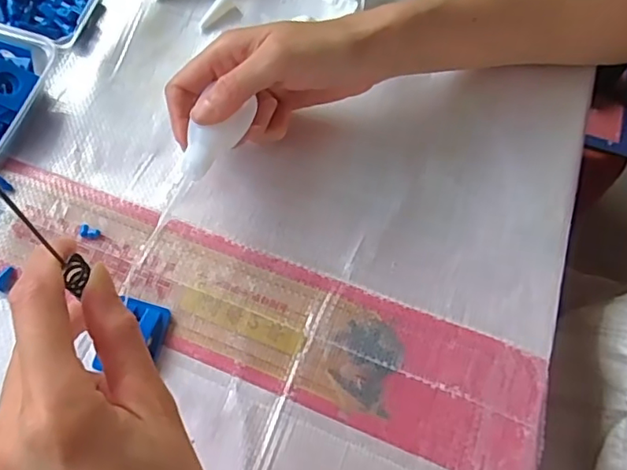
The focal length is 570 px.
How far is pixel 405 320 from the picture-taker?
1.151 ft

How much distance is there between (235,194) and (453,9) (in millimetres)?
178

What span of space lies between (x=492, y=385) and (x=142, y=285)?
0.206 meters

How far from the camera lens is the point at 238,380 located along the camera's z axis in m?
0.329

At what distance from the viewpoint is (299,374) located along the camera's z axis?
0.334m

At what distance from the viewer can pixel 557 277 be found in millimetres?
377

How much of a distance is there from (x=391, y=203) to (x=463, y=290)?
0.221 feet

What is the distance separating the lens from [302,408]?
0.327 metres

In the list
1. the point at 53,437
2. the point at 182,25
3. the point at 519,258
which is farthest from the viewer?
the point at 182,25

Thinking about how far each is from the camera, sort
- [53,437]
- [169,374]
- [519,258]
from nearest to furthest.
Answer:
1. [53,437]
2. [169,374]
3. [519,258]

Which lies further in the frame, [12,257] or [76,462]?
[12,257]

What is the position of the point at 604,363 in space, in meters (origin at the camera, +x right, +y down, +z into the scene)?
(0.183, 0.080, 0.420)

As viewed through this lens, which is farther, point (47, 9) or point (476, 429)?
point (47, 9)

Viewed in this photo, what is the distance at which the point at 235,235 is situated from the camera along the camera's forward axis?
0.359 m

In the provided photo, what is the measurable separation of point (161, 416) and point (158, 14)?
1.054ft

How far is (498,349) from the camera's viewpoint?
0.350 m

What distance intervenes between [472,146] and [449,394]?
0.163 metres

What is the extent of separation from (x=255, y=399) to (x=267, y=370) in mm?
17

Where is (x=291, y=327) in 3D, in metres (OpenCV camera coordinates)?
(-0.015, 0.052, 0.342)

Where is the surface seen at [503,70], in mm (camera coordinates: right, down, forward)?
(129, -117, 412)

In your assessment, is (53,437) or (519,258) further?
(519,258)

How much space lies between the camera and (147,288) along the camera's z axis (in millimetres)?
341

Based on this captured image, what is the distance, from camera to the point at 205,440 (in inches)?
12.41
